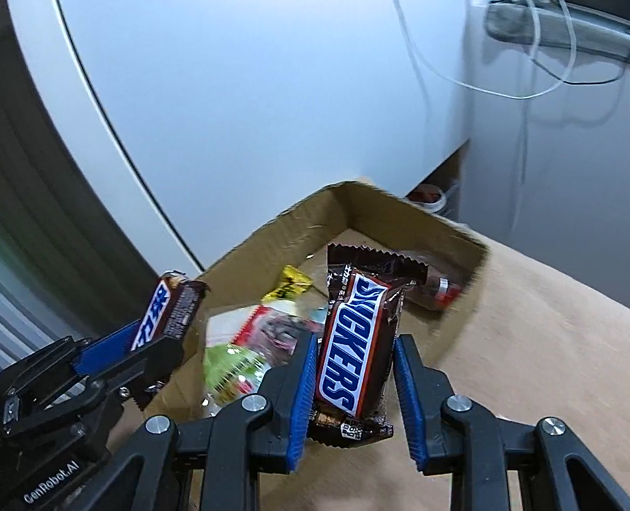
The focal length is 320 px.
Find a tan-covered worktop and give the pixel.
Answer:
[583,401]

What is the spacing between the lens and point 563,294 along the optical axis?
0.22 m

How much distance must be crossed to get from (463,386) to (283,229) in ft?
0.66

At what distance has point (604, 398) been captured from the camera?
14.7cm

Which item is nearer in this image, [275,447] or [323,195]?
[275,447]

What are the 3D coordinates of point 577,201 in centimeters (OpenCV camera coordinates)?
(54.6, -12.0, 49.8)

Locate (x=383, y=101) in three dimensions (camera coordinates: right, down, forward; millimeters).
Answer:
(92, -220, 410)

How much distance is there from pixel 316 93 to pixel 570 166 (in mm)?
525

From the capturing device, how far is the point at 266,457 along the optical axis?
0.214ft

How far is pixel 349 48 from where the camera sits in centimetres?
33.0

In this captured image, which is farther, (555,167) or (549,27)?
(555,167)

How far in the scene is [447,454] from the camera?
60mm

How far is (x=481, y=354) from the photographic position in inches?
8.38

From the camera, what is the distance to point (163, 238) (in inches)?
11.13

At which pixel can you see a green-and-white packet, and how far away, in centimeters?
(235,365), 19.1 centimeters

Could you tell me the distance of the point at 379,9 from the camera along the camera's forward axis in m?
0.32

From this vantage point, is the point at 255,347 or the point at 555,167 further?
the point at 555,167

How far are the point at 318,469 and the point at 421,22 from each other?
563mm

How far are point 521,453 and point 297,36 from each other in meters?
0.37
